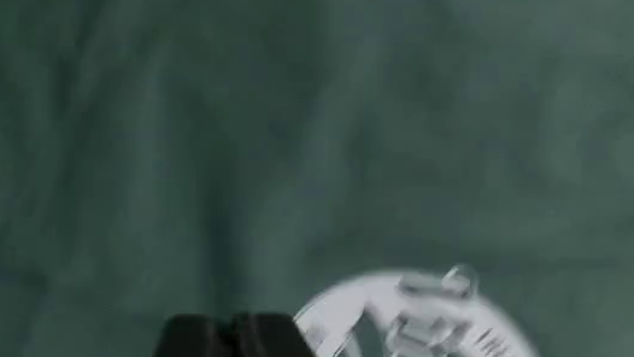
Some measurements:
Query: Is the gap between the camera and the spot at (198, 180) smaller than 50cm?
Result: yes
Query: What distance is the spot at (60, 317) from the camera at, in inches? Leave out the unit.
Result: 14.1
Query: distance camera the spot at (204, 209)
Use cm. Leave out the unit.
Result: 36.7
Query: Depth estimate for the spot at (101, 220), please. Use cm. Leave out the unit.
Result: 36.9
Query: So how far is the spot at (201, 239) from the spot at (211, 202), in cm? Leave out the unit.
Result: 1.4
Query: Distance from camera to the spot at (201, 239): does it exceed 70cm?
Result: no
